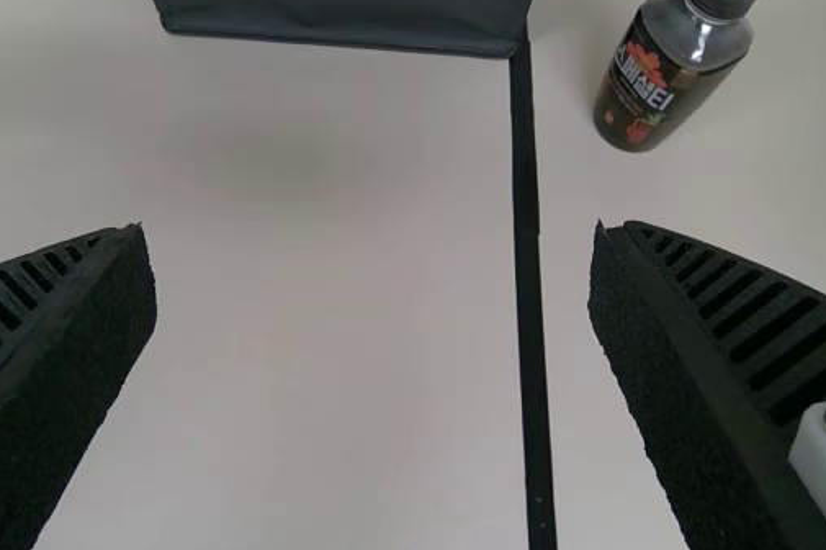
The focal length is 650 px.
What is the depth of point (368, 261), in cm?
45.4
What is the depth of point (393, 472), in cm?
39.8
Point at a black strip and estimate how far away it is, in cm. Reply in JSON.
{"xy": [524, 151], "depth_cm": 50.1}
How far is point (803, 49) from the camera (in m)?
0.564
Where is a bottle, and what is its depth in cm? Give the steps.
Pixel: (687, 36)
Edge pixels: (637, 12), (716, 86)
Span in the image = √((716 - 637)² + (86 - 12)²) = 108 px
Real span ≈ 7.0 cm
Distance from the camera = focal length · real span / span in the image = 650 · 7.0 / 108 = 42.1 cm
